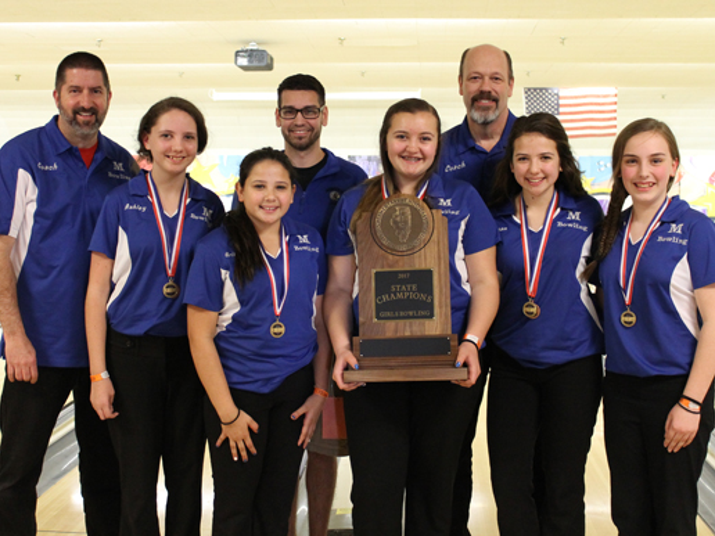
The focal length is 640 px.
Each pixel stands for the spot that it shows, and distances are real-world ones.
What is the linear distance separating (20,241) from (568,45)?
5.44 metres

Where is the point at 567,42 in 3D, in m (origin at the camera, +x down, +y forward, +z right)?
(-2.08, 5.89, 1.93)

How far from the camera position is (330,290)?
6.15 ft

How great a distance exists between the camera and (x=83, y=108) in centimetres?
197

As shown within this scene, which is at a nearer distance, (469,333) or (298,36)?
(469,333)

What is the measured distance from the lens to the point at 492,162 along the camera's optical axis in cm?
222

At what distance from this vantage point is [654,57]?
6367mm

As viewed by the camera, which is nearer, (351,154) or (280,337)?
(280,337)

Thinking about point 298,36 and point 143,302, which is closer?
point 143,302

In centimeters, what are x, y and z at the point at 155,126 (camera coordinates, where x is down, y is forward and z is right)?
(-41, 185, -59)

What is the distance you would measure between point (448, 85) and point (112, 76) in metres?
4.13

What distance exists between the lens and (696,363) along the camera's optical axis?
1653mm

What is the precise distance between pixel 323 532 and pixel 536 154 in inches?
56.7

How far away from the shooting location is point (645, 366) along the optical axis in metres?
1.70

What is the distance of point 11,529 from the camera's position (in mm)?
1907

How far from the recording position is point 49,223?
189 centimetres

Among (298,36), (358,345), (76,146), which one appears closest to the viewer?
(358,345)

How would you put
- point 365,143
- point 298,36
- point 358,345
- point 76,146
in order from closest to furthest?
point 358,345 → point 76,146 → point 298,36 → point 365,143

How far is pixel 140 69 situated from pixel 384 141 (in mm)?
6374

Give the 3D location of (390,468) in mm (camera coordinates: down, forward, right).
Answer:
(543, 1717, 88)

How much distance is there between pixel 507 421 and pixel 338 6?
376cm

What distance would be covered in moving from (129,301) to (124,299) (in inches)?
0.8

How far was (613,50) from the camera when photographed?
6156 millimetres
